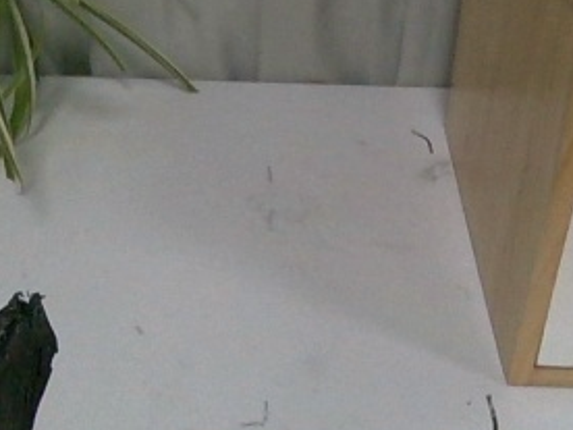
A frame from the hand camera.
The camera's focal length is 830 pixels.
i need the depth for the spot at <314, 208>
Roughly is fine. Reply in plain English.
Roughly 56 centimeters from the viewpoint.

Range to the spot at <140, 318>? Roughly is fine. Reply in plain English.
I'd estimate 47 centimeters.

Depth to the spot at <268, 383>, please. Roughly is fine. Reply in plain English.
About 44 centimeters from the camera.

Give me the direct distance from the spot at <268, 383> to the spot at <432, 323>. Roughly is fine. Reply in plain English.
~10 centimeters

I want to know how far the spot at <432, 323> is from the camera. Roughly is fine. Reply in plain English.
47 centimeters, roughly.

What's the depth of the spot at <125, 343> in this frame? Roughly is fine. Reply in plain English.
Roughly 46 centimeters from the viewpoint.

